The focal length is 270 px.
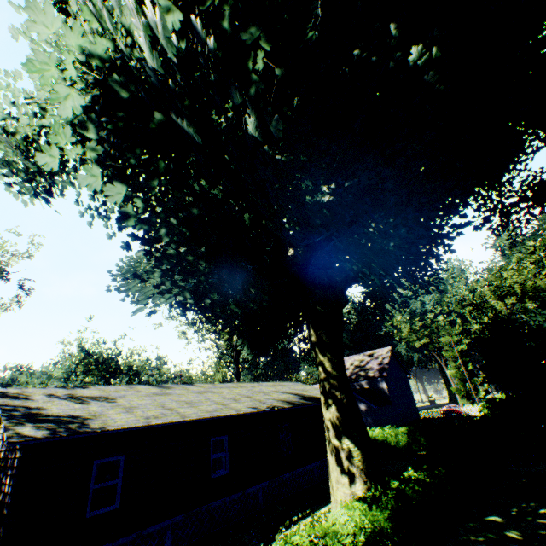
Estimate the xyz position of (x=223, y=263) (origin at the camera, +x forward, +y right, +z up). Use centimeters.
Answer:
(806, -145, 29)

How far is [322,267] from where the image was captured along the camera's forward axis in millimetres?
16500

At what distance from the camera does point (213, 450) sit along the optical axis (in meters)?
16.9

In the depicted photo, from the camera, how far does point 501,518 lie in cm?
902

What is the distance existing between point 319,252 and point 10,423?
38.9 feet

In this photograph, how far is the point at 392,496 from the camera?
25.2 ft

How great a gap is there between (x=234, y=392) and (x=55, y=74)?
17660 millimetres

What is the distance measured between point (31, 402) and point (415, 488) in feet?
47.6

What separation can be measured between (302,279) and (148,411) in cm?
899

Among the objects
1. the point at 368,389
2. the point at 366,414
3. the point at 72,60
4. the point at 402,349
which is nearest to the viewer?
the point at 72,60

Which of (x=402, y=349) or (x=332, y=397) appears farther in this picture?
(x=402, y=349)

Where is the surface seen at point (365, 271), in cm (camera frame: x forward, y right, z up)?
(959, 325, 4)

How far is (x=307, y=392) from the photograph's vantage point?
2200 centimetres

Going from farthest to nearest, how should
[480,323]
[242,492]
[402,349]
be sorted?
[402,349] > [480,323] > [242,492]

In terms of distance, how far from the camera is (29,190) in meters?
10.9

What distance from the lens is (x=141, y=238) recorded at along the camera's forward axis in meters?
8.00

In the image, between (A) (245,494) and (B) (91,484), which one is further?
(A) (245,494)

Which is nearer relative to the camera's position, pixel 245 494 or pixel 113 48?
pixel 113 48

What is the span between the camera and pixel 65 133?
526cm

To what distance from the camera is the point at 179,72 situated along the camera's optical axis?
538 cm

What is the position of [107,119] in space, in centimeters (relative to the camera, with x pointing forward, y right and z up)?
(576, -348, 323)

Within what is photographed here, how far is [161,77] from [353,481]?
43.1 ft

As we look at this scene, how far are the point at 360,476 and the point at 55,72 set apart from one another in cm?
1371
